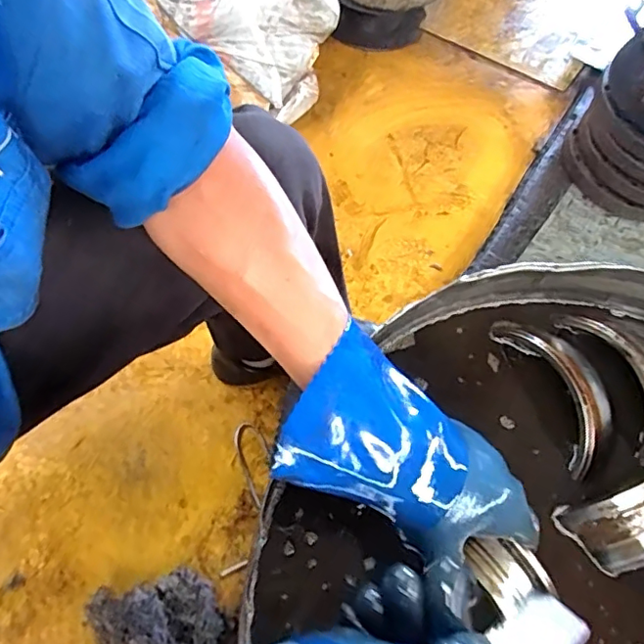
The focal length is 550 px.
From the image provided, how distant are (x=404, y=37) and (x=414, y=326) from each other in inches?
40.00

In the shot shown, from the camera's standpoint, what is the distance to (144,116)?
0.993 ft

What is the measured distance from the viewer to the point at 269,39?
104.5cm

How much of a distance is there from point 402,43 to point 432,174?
43.4 centimetres

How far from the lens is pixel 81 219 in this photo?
40.5cm

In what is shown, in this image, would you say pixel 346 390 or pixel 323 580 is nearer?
pixel 346 390

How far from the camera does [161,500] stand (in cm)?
80.5

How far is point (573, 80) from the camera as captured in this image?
1.225m

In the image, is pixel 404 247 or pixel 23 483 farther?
pixel 404 247

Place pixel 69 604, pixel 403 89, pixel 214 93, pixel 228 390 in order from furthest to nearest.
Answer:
1. pixel 403 89
2. pixel 228 390
3. pixel 69 604
4. pixel 214 93

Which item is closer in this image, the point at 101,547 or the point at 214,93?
the point at 214,93

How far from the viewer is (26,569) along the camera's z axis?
2.507ft

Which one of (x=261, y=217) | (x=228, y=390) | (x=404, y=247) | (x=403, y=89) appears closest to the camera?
(x=261, y=217)

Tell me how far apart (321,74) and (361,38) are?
0.563 ft

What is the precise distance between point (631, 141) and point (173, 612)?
1.013 m

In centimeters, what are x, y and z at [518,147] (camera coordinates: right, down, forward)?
(42.0, -37.6, 114.2)

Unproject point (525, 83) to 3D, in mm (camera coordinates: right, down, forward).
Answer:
(467, -551, 1213)

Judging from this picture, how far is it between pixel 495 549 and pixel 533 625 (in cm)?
4.7

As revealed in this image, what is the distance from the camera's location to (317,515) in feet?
1.536

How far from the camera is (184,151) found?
1.014ft

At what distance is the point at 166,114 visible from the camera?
30.5cm

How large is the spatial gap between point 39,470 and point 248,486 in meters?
0.303

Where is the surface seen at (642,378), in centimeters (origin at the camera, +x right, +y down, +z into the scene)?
(28.9, 4.9, 50.6)
